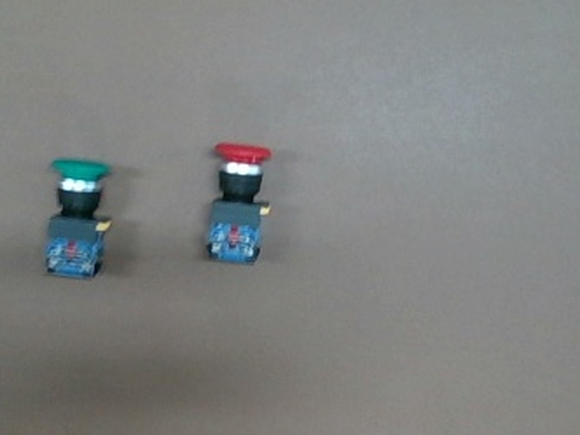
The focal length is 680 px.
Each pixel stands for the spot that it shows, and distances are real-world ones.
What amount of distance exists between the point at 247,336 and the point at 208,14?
22.4 cm

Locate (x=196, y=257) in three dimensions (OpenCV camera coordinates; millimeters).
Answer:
(-67, 29, 483)

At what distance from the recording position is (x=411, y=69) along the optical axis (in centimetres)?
47.5

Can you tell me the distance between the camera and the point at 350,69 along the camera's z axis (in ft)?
1.556

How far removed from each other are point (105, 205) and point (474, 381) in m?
0.297

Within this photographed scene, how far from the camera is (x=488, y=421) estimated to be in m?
0.495

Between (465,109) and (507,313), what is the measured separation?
0.148 metres

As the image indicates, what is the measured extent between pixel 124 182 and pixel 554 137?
300 millimetres

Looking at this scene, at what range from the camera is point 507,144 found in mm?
480

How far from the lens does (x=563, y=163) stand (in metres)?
0.481

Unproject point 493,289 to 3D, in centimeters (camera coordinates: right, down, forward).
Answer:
(14.6, 5.2, 48.7)

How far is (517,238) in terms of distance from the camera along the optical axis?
0.485m

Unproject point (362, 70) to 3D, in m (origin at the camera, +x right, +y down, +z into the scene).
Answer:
(0.049, -0.099, 0.475)

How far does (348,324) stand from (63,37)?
0.922 feet

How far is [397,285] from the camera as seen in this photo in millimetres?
486

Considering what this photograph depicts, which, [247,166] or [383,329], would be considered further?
[383,329]

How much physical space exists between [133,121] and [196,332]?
156 mm

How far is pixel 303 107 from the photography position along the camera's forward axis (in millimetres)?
476

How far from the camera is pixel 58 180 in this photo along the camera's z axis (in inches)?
18.77
